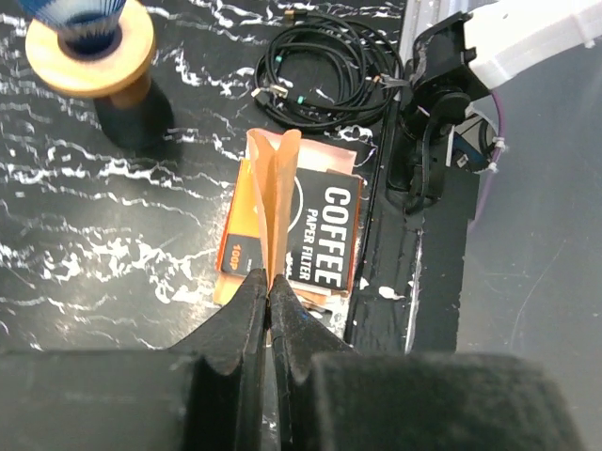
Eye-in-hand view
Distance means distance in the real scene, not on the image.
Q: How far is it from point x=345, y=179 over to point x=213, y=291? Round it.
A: 19 centimetres
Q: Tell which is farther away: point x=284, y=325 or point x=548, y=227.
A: point x=548, y=227
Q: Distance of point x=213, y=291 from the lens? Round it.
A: 45 centimetres
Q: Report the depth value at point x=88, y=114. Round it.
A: 51 centimetres
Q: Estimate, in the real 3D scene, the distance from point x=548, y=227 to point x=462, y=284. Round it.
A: 14 centimetres
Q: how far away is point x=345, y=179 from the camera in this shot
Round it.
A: 46 centimetres
